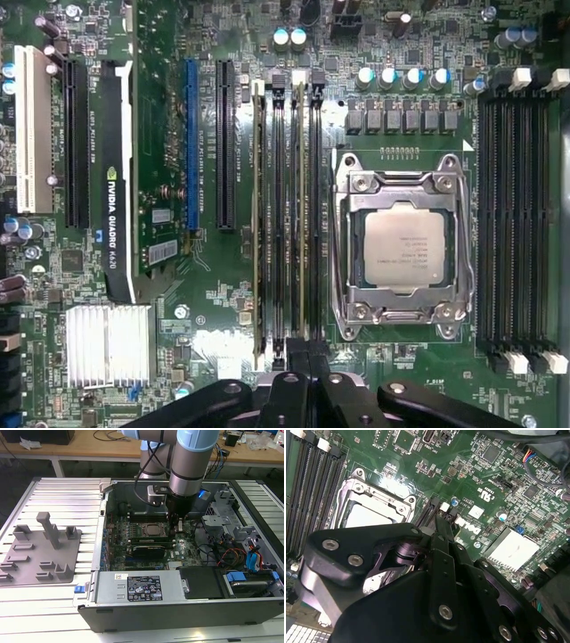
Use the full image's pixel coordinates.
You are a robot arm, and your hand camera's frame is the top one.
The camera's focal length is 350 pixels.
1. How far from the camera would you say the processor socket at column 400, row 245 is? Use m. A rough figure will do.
0.19 meters
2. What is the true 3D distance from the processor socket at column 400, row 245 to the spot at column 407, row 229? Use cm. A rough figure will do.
1 centimeter
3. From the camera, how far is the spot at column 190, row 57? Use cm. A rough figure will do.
19 centimeters
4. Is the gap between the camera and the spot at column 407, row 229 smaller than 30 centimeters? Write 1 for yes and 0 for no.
1
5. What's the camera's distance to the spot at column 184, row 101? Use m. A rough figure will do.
0.18 meters
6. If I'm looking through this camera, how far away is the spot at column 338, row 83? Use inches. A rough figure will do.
8 inches
